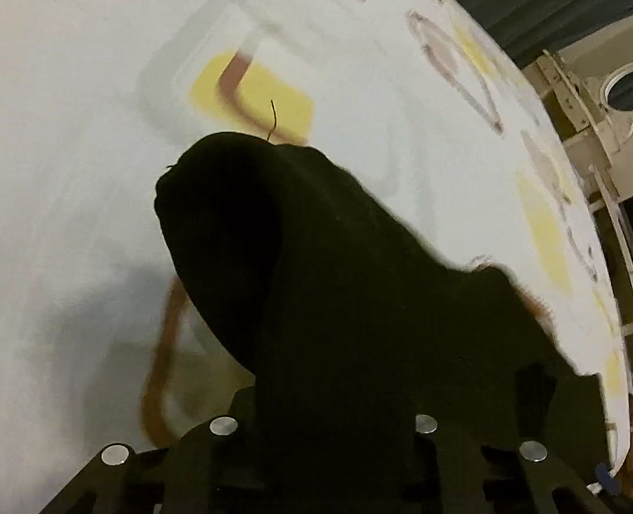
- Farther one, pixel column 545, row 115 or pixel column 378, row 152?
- Pixel column 545, row 115.
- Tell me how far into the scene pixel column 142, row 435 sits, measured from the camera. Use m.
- 0.112 m.
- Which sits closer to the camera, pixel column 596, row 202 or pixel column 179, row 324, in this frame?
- Pixel column 179, row 324.
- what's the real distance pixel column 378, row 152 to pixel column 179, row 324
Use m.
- 0.203 m.
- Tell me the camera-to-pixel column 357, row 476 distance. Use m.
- 0.066 m.
